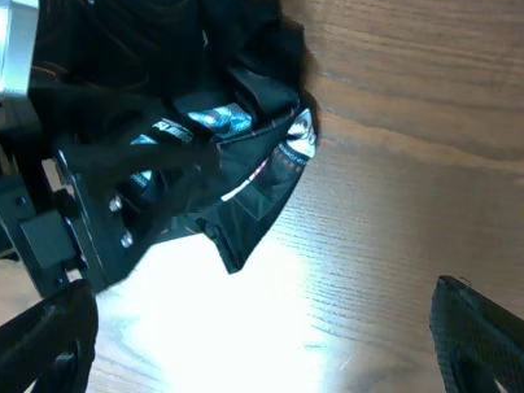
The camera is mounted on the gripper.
[request] To get my fingers lined up with the black fabric seen at <156, 31>, which way and how far do I move sideways? Measure in inches.
[reply] 2.8 inches left
[request] How much further along its pointing direction must the tool tip go to reach the level of the black fabric seen at <156, 31>? Measure in inches.
[reply] 8.7 inches
